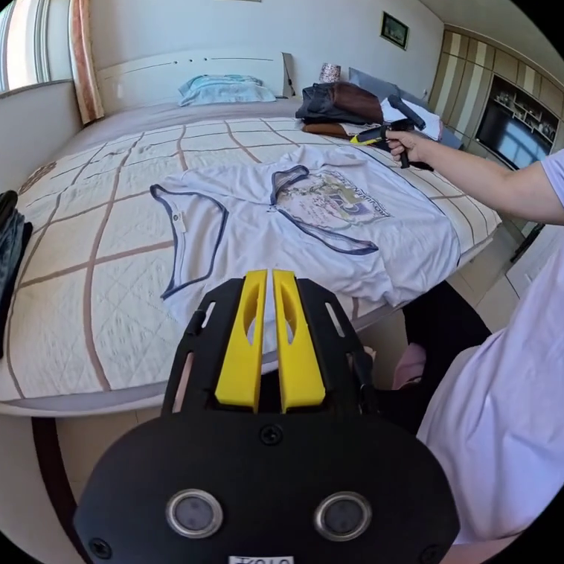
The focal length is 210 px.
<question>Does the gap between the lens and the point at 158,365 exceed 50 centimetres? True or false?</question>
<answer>False</answer>
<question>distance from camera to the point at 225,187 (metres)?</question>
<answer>0.35 metres, roughly.</answer>
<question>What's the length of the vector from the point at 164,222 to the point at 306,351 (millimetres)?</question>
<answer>301 millimetres or so.</answer>
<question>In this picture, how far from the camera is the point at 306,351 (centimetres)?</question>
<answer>It's 8 centimetres away.</answer>
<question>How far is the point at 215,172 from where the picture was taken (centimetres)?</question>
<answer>39 centimetres.</answer>
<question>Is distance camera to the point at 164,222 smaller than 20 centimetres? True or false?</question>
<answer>False</answer>
